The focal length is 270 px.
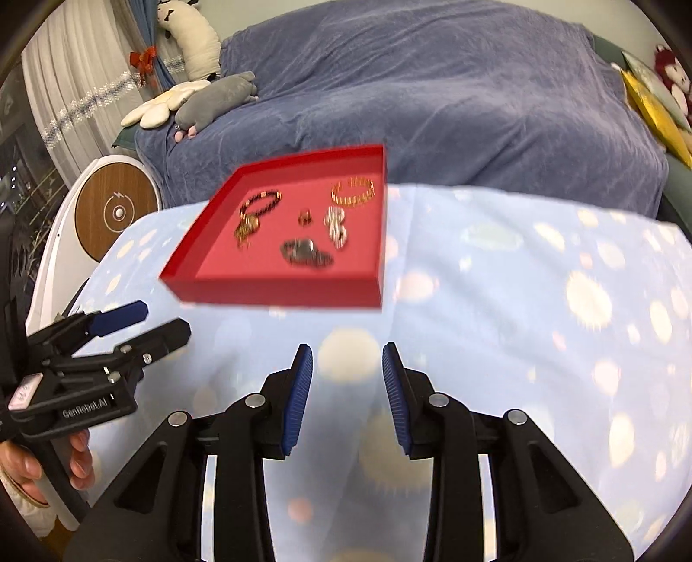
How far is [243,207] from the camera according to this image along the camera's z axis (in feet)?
1.231

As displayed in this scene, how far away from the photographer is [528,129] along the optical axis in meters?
0.532

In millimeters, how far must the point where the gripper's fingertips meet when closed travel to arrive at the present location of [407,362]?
84

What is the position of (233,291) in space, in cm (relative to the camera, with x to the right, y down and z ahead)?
(-10.7, 1.0, 23.5)

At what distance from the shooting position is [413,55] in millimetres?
747

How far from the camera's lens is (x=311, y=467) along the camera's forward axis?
0.154m

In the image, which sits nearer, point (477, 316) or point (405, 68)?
point (477, 316)

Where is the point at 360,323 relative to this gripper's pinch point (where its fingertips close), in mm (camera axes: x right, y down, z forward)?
(10, 0, 95)

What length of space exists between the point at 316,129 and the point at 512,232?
2.229ft

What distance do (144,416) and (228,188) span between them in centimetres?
33.5

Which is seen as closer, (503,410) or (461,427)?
(461,427)

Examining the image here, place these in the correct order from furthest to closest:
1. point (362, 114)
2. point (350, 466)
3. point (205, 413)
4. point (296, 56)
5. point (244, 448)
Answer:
1. point (296, 56)
2. point (362, 114)
3. point (205, 413)
4. point (350, 466)
5. point (244, 448)

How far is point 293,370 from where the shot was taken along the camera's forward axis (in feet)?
0.324

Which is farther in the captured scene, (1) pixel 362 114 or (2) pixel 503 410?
(1) pixel 362 114

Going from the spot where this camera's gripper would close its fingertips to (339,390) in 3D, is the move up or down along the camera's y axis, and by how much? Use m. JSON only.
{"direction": "down", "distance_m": 0.047}

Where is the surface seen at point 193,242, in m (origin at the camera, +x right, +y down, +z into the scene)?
(-0.196, -0.049, 0.300)

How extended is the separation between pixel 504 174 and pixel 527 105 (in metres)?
0.276

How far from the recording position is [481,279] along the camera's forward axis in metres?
0.222

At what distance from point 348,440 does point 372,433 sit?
18mm

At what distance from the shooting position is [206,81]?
98.6 centimetres

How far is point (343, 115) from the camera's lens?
0.680m

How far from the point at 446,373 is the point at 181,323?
0.186 metres

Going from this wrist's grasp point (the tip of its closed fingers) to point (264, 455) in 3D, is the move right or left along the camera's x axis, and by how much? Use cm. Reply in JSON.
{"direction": "left", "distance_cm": 2.5}

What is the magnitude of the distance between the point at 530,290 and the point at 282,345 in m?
0.232

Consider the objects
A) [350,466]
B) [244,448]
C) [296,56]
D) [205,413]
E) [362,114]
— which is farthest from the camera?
[296,56]

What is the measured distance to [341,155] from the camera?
14.03 inches

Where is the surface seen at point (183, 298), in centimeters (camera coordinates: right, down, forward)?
(-18.9, 2.1, 26.7)
